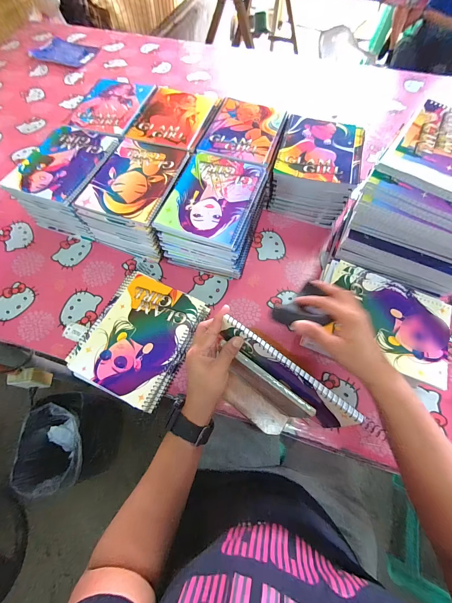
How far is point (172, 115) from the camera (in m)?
0.57
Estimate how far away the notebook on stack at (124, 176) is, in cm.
49.2
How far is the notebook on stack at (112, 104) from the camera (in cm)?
60.2
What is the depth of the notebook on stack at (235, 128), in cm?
55.0
